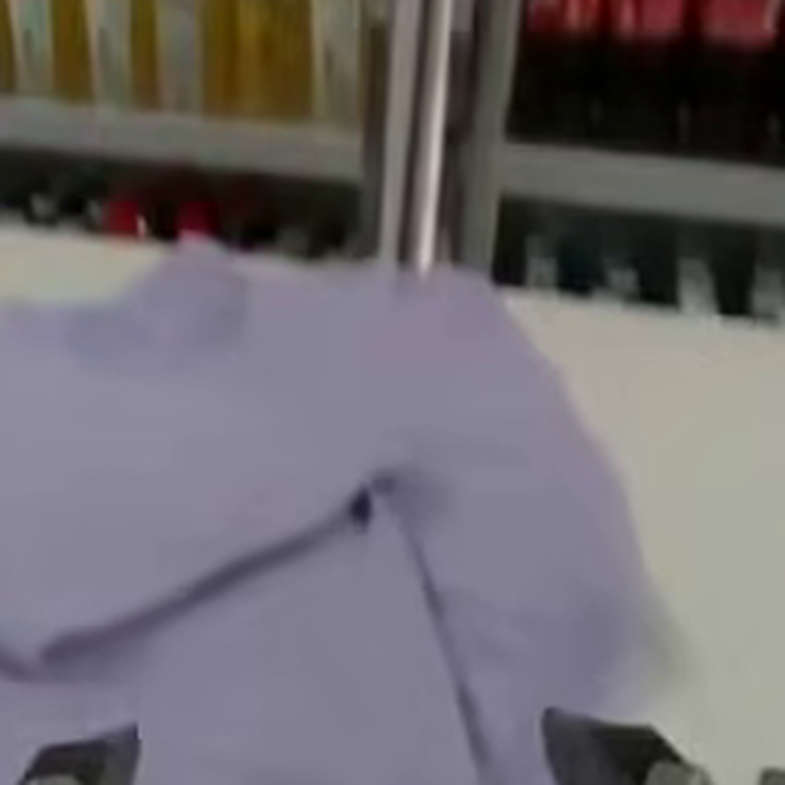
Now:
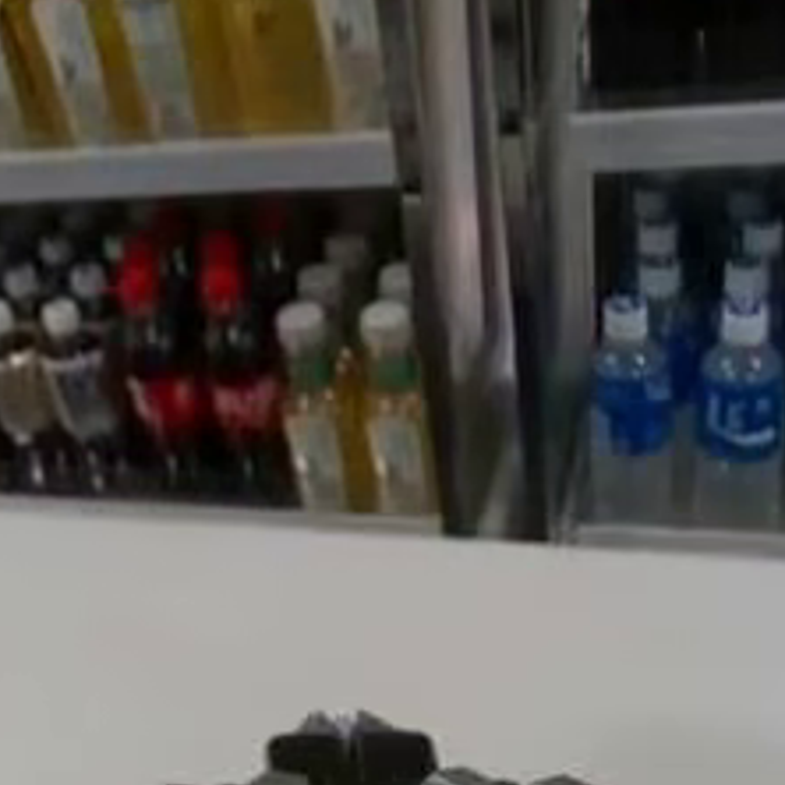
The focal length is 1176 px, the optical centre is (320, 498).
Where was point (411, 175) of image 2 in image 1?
[372, 169]
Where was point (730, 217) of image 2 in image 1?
[598, 262]
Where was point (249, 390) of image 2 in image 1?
hidden
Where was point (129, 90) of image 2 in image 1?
[150, 69]
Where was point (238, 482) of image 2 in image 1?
hidden
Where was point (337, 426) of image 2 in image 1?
hidden
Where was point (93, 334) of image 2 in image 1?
hidden
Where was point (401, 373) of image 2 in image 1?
hidden
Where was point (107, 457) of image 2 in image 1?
hidden
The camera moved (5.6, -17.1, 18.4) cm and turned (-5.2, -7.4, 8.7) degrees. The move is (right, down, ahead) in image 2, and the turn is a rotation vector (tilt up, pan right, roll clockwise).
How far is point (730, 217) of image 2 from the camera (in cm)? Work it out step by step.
Same point in image 1: (598, 262)
Lens distortion: small
With the camera's turn undone = (598, 262) rotated by (5.2, 7.4, -8.7) degrees = (722, 83)
Shift in y = 83 - 217 = -134 px
Pixels from centre = 83 - 498 = -415 px
Depth = (focal length * move down - pixels from centre * move ahead) / shift = (1176 * (-17.1) - (-415) * 18.4) / (-134) = (-20109.6 - (-7636)) / (-134) = -12473.6 / (-134) = 93.1 cm
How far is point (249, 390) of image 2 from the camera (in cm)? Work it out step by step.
Same point in image 1: hidden, so can't triangulate
Depth: about 97.0 cm
